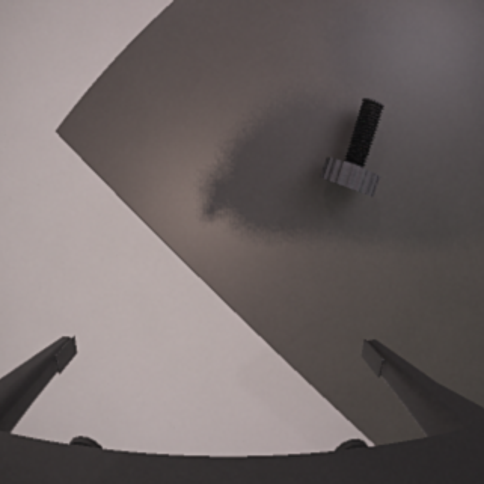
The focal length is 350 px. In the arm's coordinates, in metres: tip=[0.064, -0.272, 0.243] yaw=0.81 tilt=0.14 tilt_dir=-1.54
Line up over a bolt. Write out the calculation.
Bolt: at (358, 153)
Going straight down, the gripper lands at: (241, 239)
Offset right in the picture ~ 0.074 m
Offset up in the picture ~ 0.068 m
Picture right, in the arm's axes = (cos(yaw), sin(yaw)) = (cos(0.81), sin(0.81)) = (0.689, 0.724)
Picture up, in the arm's axes = (-sin(yaw), cos(yaw)) = (-0.724, 0.689)
Move = offset right * picture right + offset up * picture up = 0.074 * (0.689, 0.724) + 0.068 * (-0.724, 0.689) = (0.002, 0.100) m
Goal = tip + move = (0.064, -0.272) + (0.002, 0.100) = (0.066, -0.172) m
Length of the move = sqrt(0.002**2 + 0.100**2) = 0.100 m
Lined up already (within 0.02 m)? 0.100 >= 0.02, so no
